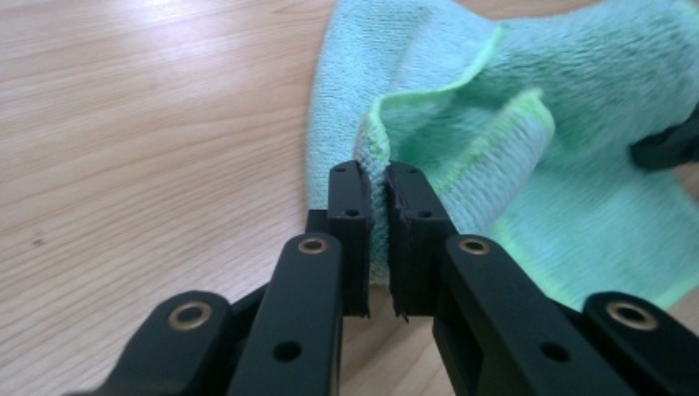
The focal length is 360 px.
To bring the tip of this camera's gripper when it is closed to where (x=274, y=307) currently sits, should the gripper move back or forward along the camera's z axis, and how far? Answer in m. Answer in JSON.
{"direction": "back", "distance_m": 0.052}

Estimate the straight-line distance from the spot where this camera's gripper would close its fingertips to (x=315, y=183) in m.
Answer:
0.04

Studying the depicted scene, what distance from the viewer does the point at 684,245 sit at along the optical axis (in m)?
0.17

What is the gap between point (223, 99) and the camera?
16.6 cm

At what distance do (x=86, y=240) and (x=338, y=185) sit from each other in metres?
0.09

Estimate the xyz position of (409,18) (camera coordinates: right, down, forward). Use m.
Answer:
(0.033, -0.099, 0.196)

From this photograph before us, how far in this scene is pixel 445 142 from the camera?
0.473 ft

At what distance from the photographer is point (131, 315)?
0.11 meters

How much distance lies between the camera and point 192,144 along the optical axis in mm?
151

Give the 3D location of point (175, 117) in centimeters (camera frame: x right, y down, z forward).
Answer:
(-7.6, -3.5, 15.6)

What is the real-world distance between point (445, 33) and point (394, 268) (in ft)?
0.47

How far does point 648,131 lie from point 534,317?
15.9 cm

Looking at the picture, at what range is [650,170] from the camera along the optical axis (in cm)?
17.5

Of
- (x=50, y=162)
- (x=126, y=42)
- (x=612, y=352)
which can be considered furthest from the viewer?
(x=126, y=42)

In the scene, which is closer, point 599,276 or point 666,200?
point 599,276

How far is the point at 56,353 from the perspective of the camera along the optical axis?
4.13 inches

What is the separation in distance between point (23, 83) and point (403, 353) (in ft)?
0.62

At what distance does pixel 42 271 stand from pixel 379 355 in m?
0.12

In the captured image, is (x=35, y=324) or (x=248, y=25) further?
(x=248, y=25)

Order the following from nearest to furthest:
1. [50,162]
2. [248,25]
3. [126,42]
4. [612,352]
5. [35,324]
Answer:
[612,352], [35,324], [50,162], [126,42], [248,25]

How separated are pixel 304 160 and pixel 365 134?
0.05m

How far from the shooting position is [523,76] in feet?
0.45

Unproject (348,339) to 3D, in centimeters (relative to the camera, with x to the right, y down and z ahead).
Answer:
(0.0, 4.8, 12.2)

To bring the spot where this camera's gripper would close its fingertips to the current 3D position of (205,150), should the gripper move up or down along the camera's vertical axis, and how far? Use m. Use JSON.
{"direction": "up", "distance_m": 0.022}

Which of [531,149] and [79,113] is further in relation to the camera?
[79,113]

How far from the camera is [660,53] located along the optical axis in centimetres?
13.9

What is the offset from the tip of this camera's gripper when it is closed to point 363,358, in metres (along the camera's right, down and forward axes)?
(-0.005, 0.052, 0.008)
